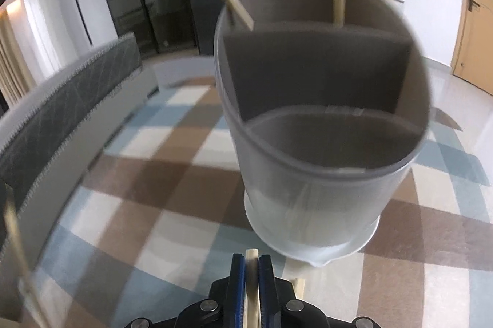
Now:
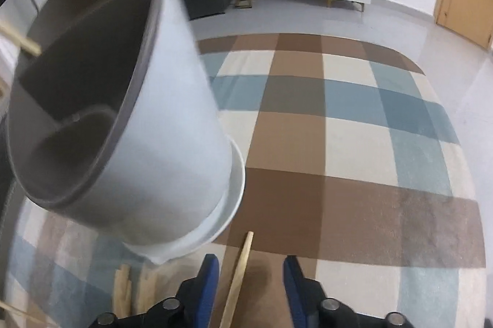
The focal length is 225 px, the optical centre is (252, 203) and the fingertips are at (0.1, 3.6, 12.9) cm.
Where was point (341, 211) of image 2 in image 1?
[432, 229]
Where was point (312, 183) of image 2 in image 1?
[413, 210]
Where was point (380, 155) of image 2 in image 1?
[447, 193]
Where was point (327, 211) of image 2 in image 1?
[424, 229]
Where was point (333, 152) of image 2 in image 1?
[420, 189]
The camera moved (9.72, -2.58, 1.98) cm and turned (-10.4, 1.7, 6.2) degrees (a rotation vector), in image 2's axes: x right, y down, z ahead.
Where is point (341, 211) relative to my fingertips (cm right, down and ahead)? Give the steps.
Same point in image 1: (432, 229)
Lens distortion: too large to triangulate
Depth ≈ 13.5 cm
Right of the camera ≈ 5.7 cm
Down from the camera ≈ 0.5 cm
From the fingertips = (right, down, depth) − fingertips = (5.7, 0.5, 13.5) − (0.1, 3.6, 12.9) = (5.6, -3.1, 0.6) cm
Would closing now pinch that exact spot? no
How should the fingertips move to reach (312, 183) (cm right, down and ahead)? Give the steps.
Same point in image 1: (413, 210)
Lens distortion: too large to triangulate
Depth ≈ 14.5 cm
Right of the camera = (x − centre x) × depth / focal length = (312 − 252) × 14.5 / 225 = 3.9 cm
Down from the camera = (y − centre y) × depth / focal length = (183 − 203) × 14.5 / 225 = -1.3 cm
From the fingertips = (right, down, depth) − fingertips = (3.9, -1.3, 14.5) − (0.1, 3.6, 12.9) = (3.8, -4.9, 1.6) cm
Would closing now pinch that exact spot? no
